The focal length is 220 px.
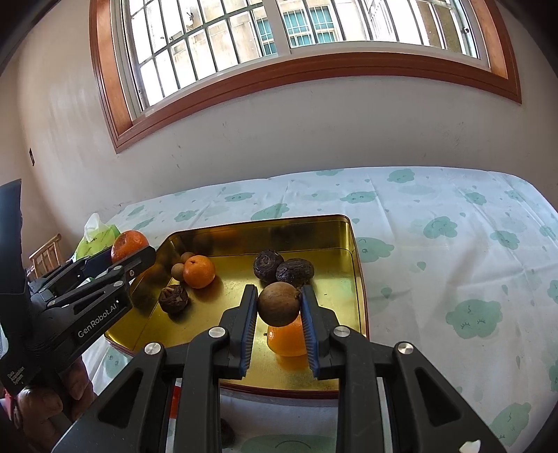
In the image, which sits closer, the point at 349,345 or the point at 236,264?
the point at 349,345

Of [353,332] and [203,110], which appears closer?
[353,332]

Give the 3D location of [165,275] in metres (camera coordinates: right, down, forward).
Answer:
(-0.153, 0.052, 0.263)

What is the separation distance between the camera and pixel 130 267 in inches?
5.53

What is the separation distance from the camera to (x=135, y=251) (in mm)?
155

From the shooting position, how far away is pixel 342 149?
53.2cm

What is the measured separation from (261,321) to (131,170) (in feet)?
3.02

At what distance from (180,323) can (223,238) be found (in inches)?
4.73

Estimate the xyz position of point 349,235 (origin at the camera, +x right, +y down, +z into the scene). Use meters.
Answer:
(0.075, -0.002, 0.219)

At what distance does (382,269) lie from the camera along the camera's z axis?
21.3 centimetres

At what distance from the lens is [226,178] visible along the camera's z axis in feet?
2.21

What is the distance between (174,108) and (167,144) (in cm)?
14.1

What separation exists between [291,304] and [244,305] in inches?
1.04

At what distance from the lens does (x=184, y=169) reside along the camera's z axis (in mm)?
693

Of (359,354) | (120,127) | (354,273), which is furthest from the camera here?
(120,127)

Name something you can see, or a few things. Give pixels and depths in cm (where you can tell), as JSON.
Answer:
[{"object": "tan nut-like fruit", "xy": [177, 271], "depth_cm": 25.6}, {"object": "small brown round fruit", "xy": [279, 303], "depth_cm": 11.0}, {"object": "small orange", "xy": [287, 340], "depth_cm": 14.7}, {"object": "table", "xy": [453, 244], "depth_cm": 20.6}, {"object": "gold tin", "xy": [349, 240]}]

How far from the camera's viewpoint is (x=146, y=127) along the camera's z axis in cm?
60.6

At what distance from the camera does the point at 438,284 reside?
0.17 m
